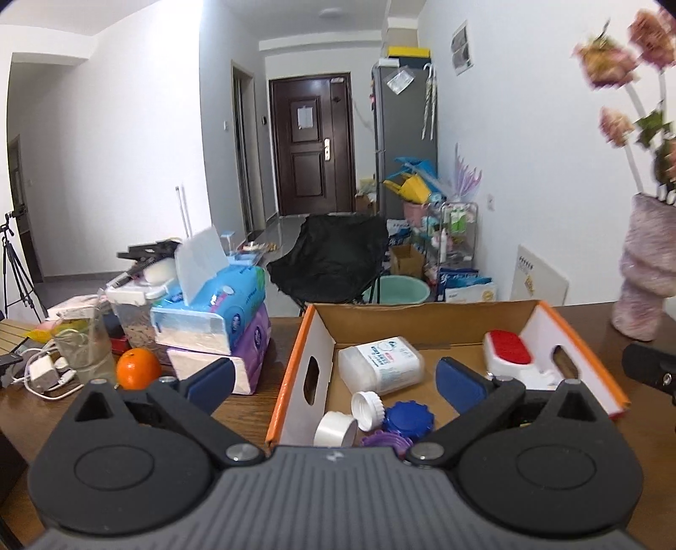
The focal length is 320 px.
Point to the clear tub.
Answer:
[380,366]

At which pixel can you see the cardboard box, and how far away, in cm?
[292,380], 28.6 cm

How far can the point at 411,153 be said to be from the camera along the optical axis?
272.3cm

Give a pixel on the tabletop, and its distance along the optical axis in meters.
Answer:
(249, 401), 0.354 meters

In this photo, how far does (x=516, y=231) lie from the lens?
4.525ft

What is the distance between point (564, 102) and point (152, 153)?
2.927m

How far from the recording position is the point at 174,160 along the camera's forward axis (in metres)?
2.326

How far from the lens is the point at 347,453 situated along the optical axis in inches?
2.32

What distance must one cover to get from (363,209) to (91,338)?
4184mm

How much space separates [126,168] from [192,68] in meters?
1.101

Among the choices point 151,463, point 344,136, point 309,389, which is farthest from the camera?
point 344,136

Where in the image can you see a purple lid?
(387, 440)

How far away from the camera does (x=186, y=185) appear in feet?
7.945

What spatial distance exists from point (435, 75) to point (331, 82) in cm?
209.2

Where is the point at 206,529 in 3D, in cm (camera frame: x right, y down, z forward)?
(-2.1, 3.9, 3.5)

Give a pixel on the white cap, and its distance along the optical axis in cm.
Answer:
(369,405), 29.7 cm

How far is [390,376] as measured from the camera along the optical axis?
33.4 centimetres

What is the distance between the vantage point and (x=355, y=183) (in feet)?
14.874

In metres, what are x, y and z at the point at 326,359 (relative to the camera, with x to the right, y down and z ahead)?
(-0.013, 0.098, 0.393)

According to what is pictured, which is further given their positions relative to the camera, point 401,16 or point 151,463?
point 401,16

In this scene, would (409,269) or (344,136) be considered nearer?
(409,269)

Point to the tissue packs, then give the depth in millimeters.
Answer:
[215, 321], 313 millimeters

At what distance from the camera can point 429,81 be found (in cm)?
239.0
